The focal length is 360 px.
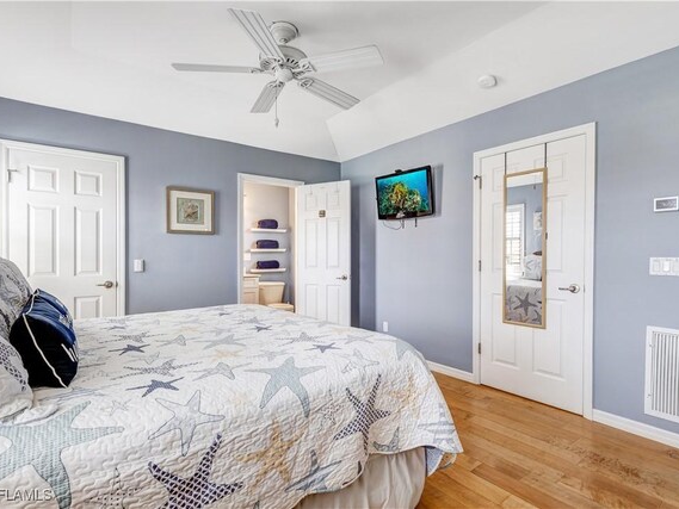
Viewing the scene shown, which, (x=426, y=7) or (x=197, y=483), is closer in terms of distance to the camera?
(x=197, y=483)

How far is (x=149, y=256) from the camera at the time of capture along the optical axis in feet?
11.9

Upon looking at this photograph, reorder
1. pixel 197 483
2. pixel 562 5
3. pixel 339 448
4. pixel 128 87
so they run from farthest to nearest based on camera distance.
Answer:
1. pixel 128 87
2. pixel 562 5
3. pixel 339 448
4. pixel 197 483

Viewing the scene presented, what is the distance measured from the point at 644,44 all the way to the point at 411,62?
1.54 m

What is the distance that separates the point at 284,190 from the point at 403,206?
2.99 meters

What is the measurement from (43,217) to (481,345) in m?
4.03

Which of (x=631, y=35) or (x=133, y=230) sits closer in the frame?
(x=631, y=35)

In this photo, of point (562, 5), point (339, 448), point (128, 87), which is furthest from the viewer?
point (128, 87)

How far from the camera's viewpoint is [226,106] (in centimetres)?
366

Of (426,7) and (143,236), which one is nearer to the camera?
(426,7)

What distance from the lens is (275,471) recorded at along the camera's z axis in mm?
1136

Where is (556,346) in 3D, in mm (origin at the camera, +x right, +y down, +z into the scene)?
(1688, 712, 2715)

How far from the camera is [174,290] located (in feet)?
12.3

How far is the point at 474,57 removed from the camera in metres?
2.72

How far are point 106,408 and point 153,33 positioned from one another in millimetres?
2525

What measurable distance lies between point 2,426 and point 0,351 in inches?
8.7

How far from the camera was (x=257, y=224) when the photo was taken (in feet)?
19.5

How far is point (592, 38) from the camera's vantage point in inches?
90.1

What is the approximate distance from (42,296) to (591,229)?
11.0 feet

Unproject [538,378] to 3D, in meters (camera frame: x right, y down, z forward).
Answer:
(1.61, 1.00, 2.82)

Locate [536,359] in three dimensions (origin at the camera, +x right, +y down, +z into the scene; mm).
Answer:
(1596, 848, 2836)

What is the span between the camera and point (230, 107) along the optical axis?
3684mm

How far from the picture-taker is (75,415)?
968mm
